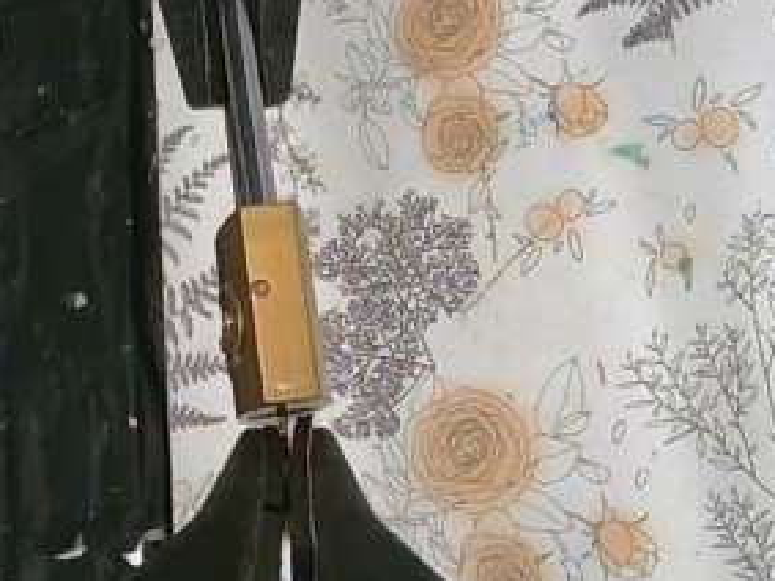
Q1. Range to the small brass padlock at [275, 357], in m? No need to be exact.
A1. 0.14 metres

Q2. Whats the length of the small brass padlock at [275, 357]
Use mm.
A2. 27 millimetres

